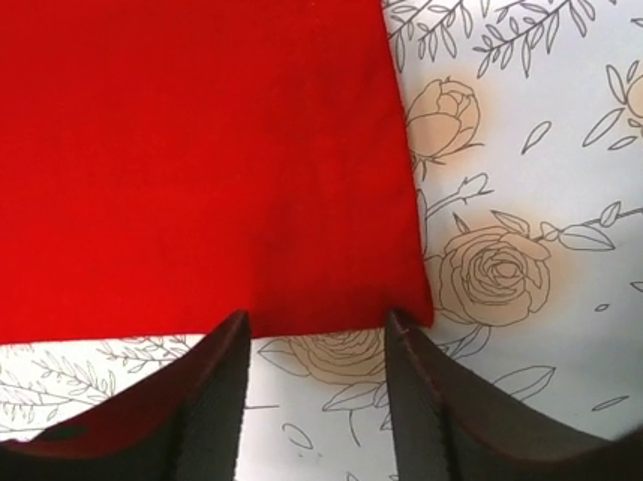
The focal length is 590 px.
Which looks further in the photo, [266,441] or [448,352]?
[266,441]

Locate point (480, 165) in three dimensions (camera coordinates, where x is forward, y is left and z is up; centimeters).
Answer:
(13.6, -3.7, 1.7)

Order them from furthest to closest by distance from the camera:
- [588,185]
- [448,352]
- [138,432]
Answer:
[448,352] > [588,185] > [138,432]

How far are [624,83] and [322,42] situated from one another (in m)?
0.066

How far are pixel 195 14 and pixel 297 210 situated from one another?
0.177ft

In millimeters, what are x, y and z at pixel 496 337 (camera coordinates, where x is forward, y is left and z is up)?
(148, -44, -25)

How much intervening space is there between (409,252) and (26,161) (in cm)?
11.3

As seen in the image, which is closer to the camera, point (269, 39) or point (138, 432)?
point (138, 432)

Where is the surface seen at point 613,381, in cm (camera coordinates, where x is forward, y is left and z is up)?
(14.2, -7.1, -3.4)

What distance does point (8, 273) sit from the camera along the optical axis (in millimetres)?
185

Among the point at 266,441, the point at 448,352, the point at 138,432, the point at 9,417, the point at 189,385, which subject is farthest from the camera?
the point at 9,417

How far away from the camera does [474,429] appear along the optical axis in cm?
7.6

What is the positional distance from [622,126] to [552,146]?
0.048ft

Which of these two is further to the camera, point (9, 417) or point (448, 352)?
point (9, 417)

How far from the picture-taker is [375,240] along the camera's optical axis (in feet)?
0.485

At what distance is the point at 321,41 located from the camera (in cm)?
13.7

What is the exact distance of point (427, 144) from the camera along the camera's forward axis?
0.454ft

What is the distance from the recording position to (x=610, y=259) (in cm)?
13.4

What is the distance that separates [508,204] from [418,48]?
41mm

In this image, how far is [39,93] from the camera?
162 millimetres

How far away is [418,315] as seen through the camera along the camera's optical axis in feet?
0.493

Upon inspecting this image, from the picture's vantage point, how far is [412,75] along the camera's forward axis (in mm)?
135

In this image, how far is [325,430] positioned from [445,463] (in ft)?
0.339
